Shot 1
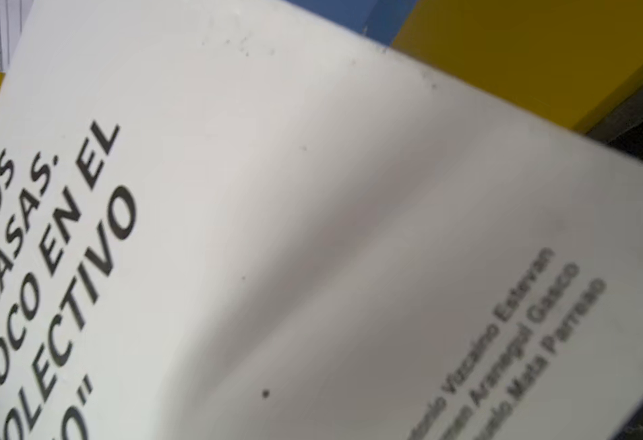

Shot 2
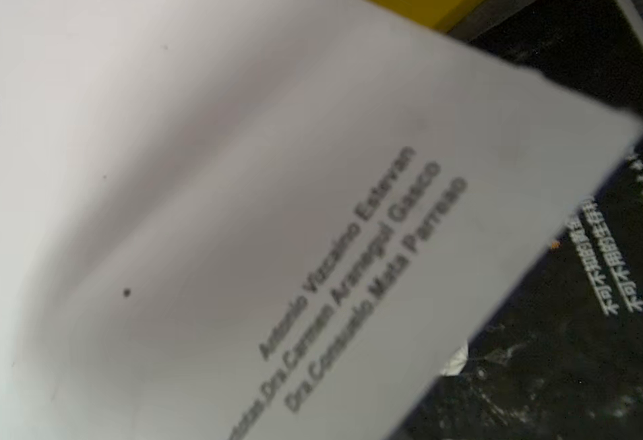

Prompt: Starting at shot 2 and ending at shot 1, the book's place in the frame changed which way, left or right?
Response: right

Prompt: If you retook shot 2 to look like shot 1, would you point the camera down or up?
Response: up

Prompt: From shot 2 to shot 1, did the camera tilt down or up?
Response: up

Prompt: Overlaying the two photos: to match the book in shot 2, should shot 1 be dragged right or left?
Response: left

